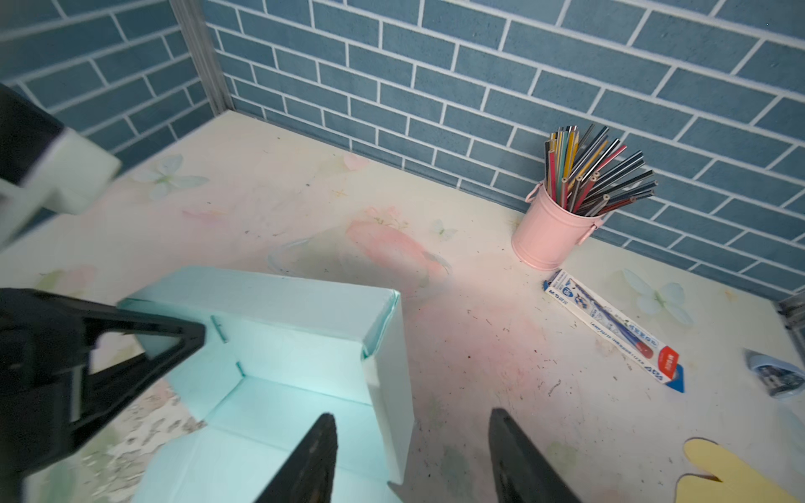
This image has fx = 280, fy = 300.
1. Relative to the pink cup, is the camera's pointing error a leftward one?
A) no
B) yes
B)
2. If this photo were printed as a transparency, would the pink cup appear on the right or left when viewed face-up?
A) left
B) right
B)
